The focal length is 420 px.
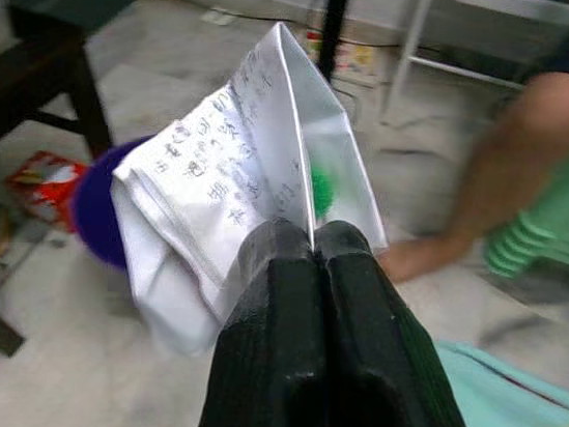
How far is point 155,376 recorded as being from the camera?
762mm

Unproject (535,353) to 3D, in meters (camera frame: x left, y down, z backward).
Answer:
(-0.508, 0.285, -0.860)

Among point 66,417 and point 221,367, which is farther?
point 66,417

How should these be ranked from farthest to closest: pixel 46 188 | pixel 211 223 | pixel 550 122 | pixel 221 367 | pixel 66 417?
pixel 46 188 > pixel 66 417 > pixel 550 122 > pixel 211 223 > pixel 221 367

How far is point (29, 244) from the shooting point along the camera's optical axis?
2.901 ft

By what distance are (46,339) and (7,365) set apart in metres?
0.072

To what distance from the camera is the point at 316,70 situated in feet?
0.422

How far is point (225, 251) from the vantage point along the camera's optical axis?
11.8 cm

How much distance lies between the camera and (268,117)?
117 mm

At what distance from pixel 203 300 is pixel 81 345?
790mm

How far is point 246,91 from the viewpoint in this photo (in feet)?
0.393

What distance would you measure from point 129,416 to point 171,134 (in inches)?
29.28

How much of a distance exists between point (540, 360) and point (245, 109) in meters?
0.958

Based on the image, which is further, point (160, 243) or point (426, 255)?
point (426, 255)

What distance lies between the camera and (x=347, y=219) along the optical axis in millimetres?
133

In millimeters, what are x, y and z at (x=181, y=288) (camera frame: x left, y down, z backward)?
(30, 22, -122)

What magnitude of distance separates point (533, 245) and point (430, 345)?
936 mm

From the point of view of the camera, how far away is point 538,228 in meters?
0.839

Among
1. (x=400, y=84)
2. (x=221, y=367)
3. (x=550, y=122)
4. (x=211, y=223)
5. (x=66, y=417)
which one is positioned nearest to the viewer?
(x=221, y=367)

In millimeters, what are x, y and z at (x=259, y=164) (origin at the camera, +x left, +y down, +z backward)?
(7, -14, -122)

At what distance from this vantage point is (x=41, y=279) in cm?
85.1

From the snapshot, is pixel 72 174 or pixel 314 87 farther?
pixel 72 174

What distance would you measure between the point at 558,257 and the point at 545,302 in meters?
0.123
